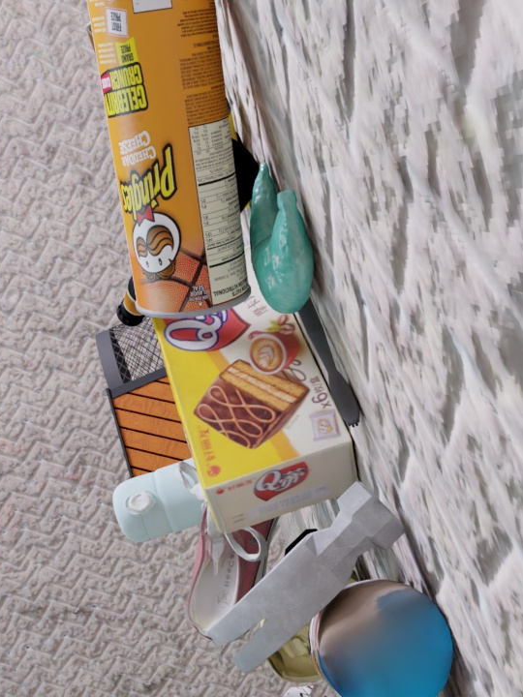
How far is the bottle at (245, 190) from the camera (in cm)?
66.4
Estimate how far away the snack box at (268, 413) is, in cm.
69.8
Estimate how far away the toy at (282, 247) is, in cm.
54.2
